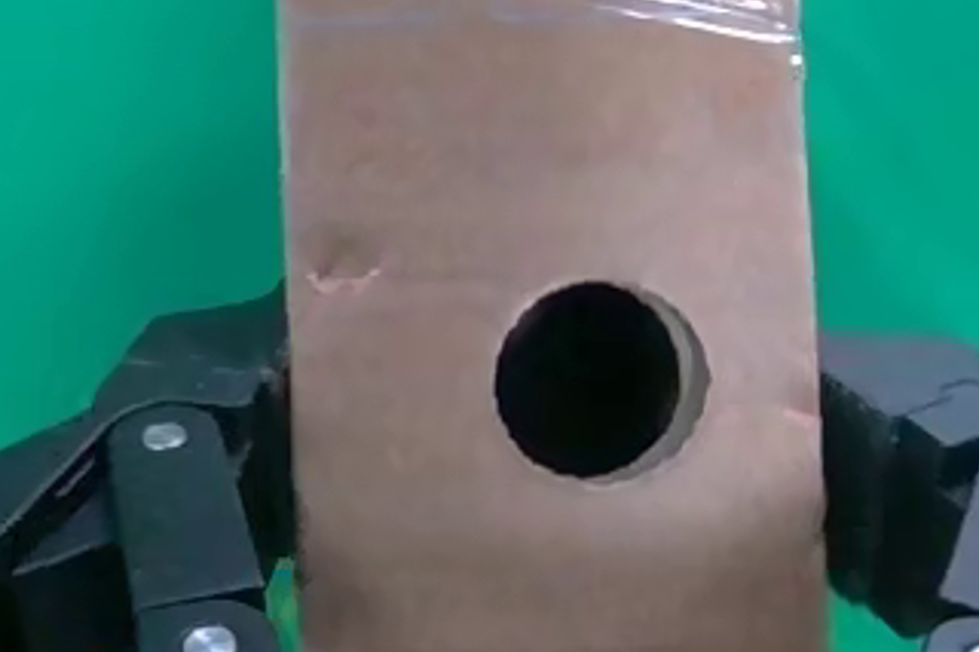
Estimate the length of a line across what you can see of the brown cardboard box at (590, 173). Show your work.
Actual size: about 5.2 cm
Edges: (287, 185), (801, 166)
Size in the image = sqrt((801 - 287)^2 + (185 - 166)^2) = 514 px
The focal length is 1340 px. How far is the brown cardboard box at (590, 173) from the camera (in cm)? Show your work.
Depth = focal length * actual size / size in the image = 1340 * 5.2 / 514 = 13.6 cm
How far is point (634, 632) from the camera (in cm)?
13.3
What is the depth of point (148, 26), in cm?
39.8
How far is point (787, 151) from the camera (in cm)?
13.5
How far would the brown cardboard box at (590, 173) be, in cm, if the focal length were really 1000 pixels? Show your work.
Depth = focal length * actual size / size in the image = 1000 * 5.2 / 514 = 10.1 cm
